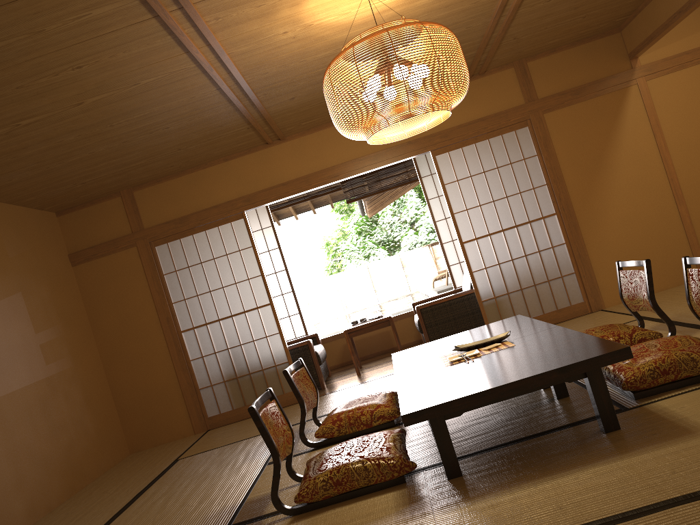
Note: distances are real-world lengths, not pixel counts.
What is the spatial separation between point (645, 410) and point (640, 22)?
13.3ft

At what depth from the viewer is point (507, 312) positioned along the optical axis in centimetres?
851

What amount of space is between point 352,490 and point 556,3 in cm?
384

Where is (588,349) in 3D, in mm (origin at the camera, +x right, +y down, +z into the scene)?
(1059, 333, 2686)

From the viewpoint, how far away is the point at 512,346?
3.33 metres

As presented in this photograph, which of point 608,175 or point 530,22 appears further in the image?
point 608,175

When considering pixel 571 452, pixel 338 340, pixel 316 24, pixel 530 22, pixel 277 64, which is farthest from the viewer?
pixel 338 340

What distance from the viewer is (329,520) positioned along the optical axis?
2.63 meters

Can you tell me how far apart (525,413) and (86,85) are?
3.09m

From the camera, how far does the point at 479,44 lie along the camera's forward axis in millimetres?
4945

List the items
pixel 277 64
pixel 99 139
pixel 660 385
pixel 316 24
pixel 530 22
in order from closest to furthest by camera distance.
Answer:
pixel 660 385, pixel 316 24, pixel 277 64, pixel 99 139, pixel 530 22

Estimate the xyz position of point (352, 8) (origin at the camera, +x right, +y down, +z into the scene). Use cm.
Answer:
(1, -157, 358)

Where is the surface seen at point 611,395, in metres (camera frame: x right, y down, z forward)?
(1.34, 0.62, 3.12)

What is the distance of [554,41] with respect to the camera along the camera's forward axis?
18.1 ft

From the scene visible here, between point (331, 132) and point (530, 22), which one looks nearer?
point (530, 22)

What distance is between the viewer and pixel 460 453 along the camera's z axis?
296 centimetres

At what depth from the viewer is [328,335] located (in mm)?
8227

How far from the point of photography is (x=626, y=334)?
376 cm

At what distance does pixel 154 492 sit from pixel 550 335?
2.80 meters

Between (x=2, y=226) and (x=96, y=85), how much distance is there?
2197mm

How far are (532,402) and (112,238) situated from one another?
4362 mm

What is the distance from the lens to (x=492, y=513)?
2.21 m

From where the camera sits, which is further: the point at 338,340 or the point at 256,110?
the point at 338,340
